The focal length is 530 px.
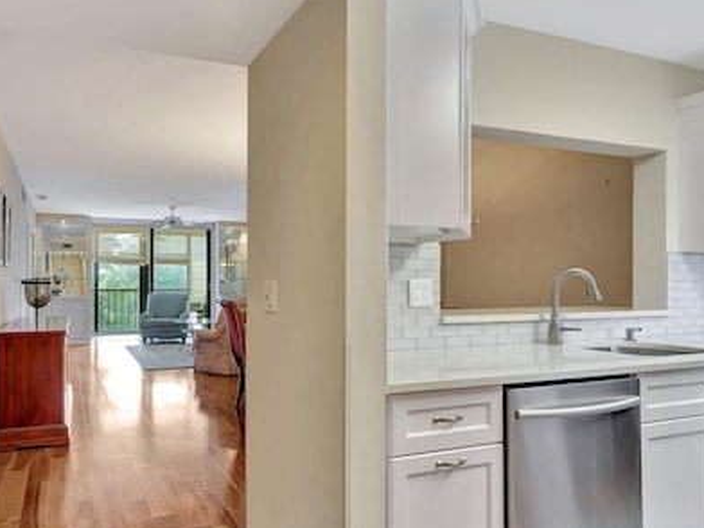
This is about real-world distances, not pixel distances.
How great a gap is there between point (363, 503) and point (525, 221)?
2865 mm

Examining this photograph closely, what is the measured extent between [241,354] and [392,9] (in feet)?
11.3

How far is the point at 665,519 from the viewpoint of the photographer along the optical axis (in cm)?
210

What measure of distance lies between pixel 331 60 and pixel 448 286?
110 inches

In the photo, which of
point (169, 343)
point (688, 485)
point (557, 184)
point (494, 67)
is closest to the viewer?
point (688, 485)

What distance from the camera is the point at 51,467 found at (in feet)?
10.0

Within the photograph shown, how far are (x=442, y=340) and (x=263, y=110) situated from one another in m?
1.23

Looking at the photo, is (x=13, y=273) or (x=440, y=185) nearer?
(x=440, y=185)

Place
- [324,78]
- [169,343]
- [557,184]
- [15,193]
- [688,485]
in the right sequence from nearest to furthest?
1. [324,78]
2. [688,485]
3. [557,184]
4. [15,193]
5. [169,343]

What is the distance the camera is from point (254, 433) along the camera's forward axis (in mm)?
2116

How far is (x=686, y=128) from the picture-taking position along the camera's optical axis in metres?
3.16

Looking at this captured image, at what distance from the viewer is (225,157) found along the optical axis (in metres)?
4.92

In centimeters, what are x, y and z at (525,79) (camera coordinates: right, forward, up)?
(80, 268, 88)

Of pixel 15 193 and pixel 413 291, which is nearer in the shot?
pixel 413 291

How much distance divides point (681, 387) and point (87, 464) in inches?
125

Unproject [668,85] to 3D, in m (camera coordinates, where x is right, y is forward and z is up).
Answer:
(1.70, 3.17, 0.97)

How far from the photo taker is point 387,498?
5.00 ft

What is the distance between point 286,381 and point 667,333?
7.49 feet

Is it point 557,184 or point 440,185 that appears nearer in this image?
point 440,185

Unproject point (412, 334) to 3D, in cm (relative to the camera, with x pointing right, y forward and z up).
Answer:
(24, 228, -30)

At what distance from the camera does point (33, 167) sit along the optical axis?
5.09 meters

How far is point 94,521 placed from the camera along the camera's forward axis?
2.41m

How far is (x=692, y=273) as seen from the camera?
3.20 m
